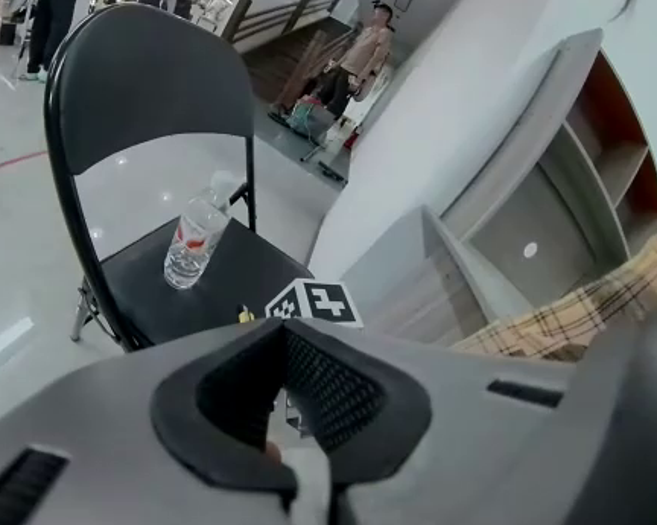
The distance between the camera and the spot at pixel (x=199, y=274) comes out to 38.1 centimeters.
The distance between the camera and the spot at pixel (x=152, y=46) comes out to 14.9 centimeters.
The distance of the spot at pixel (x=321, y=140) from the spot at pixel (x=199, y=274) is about 259.6 centimeters.
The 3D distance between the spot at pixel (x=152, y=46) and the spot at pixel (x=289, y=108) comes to 305.3 centimeters.
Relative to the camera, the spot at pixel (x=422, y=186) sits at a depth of 57.4 centimeters.
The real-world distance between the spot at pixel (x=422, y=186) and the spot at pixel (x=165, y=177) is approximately 138.4 centimeters.
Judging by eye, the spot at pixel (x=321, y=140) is 250.4 centimeters from the camera.
